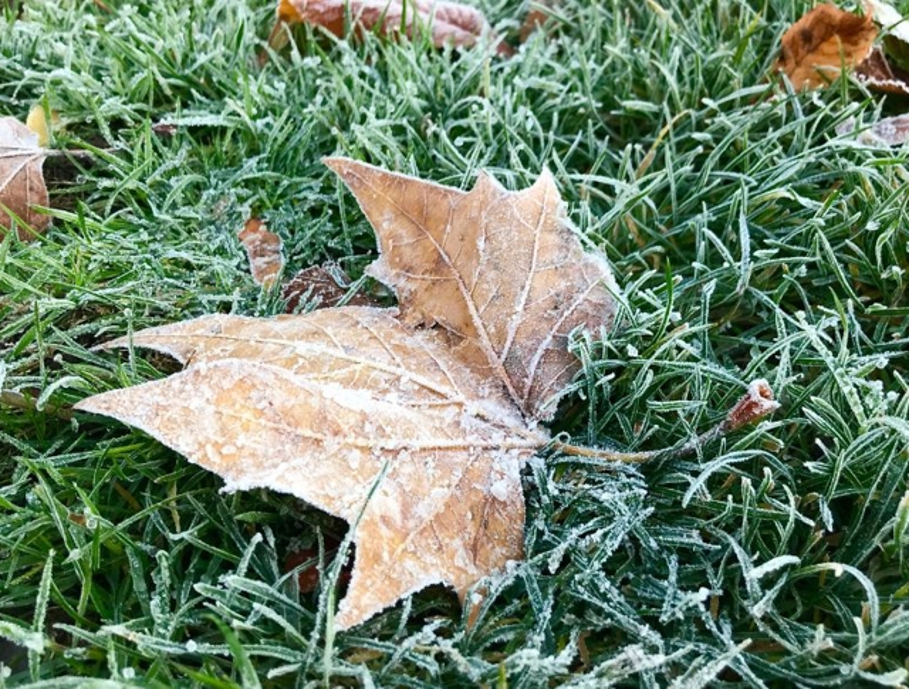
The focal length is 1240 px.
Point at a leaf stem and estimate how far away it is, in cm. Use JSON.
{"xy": [729, 424], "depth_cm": 37.2}
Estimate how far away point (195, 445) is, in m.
0.34
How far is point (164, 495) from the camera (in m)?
0.38
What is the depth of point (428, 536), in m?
0.34
